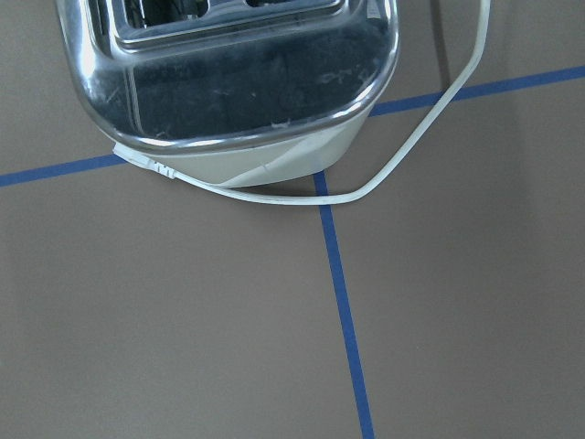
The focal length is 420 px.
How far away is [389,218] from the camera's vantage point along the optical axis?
36.6 centimetres

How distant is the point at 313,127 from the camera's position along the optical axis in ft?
0.621

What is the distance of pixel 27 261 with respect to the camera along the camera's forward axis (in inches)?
14.61

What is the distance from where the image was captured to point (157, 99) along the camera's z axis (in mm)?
186

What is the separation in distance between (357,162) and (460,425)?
0.792 feet

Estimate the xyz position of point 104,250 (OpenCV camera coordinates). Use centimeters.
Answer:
(-16.4, 2.5, 37.0)

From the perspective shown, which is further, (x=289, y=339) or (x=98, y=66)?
(x=289, y=339)

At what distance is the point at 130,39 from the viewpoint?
187 mm

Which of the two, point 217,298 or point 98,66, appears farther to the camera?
point 217,298

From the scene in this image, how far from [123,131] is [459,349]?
0.316 m

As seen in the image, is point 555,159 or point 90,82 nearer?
point 90,82

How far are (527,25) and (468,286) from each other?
0.233 m

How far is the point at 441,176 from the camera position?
36.6 cm

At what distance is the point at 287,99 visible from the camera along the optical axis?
185mm

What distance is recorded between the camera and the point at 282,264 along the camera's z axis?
0.367 meters

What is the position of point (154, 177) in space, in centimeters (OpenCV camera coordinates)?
(-12.0, -3.8, 37.0)

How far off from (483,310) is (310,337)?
5.91 inches

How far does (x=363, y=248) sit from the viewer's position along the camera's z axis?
0.366 metres

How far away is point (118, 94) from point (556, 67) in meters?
0.362

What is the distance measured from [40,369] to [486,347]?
0.386 meters

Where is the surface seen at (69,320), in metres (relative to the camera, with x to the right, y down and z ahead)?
(-0.195, 0.087, 0.369)
